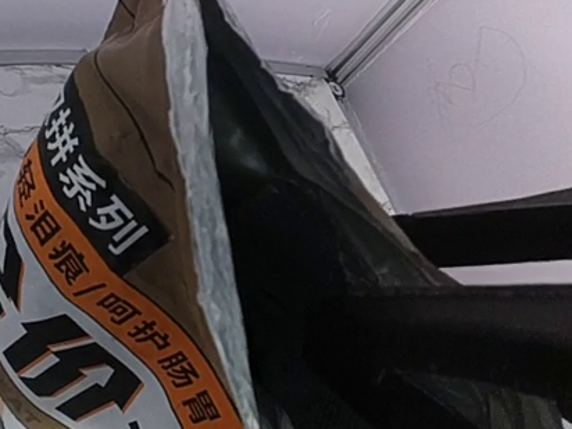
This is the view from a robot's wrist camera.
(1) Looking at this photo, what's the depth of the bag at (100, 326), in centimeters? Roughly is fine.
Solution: Maybe 10 centimeters.
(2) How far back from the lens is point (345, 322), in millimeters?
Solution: The depth is 73 millimeters.
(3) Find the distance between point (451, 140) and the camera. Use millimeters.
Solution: Estimated at 612 millimeters.
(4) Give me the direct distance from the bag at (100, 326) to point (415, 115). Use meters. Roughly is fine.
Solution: It comes to 0.62 meters.
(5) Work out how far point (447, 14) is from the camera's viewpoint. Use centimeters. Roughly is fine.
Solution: 59 centimeters.
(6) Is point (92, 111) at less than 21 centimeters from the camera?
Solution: yep
